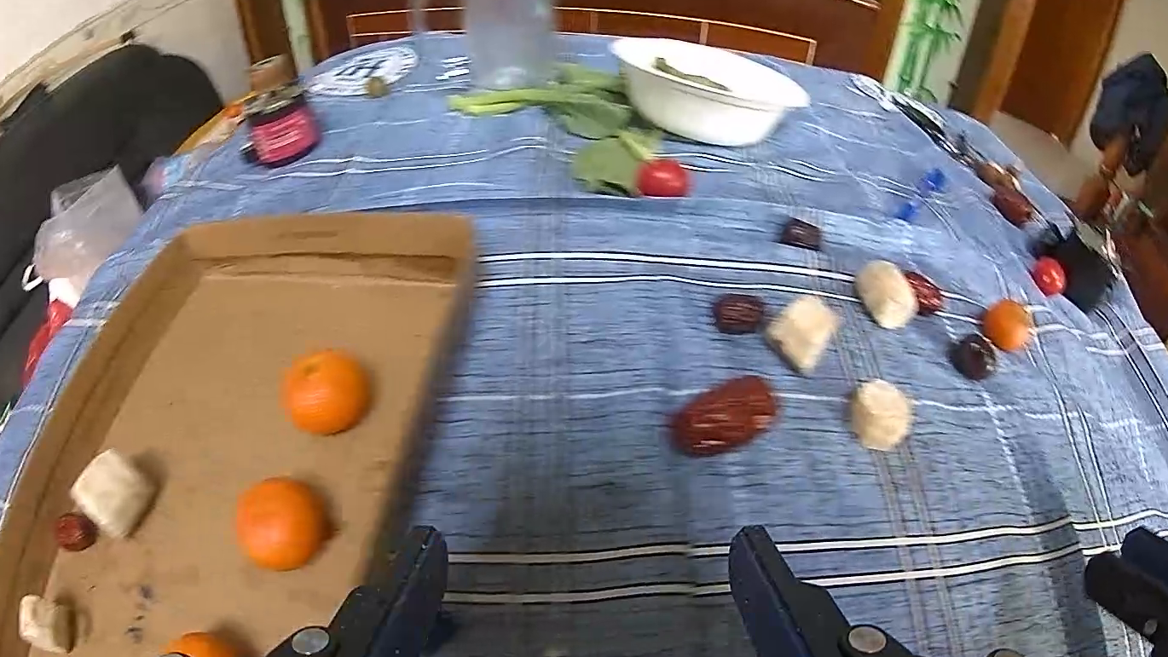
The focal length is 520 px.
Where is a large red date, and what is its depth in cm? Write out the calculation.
Location: (726, 416)
Opposite edges: (674, 442), (772, 393)
Apparent size = sqrt((772 - 674)^2 + (442 - 393)^2) = 110 px
Physical size ≈ 4.3 cm
Depth = focal length * physical size / apparent size = 520 * 4.3 / 110 = 20.3 cm
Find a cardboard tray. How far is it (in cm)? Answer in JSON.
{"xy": [176, 381], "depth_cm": 21.5}
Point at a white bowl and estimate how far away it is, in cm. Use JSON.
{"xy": [741, 116], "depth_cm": 31.8}
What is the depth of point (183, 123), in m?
0.819
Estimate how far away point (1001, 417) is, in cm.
21.6
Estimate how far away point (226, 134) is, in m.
0.811
